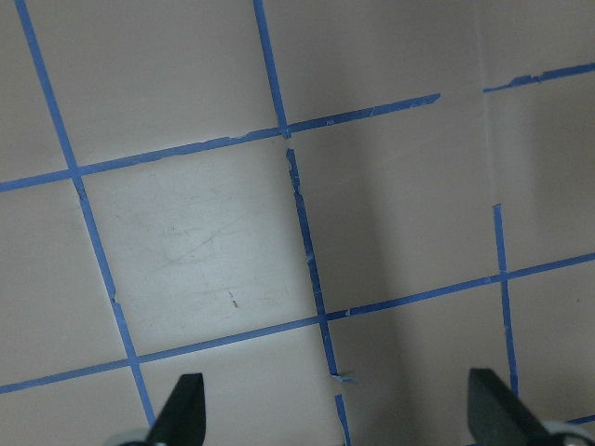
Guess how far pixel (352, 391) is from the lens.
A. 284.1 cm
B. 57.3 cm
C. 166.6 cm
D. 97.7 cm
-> B
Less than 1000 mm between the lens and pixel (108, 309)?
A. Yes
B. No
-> A
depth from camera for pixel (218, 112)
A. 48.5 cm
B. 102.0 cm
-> A
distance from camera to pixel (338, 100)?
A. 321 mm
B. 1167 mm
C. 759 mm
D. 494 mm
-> D
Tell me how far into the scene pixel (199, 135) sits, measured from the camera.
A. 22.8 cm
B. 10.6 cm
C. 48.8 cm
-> C
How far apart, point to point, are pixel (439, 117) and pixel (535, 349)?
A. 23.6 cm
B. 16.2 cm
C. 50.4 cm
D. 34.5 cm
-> D
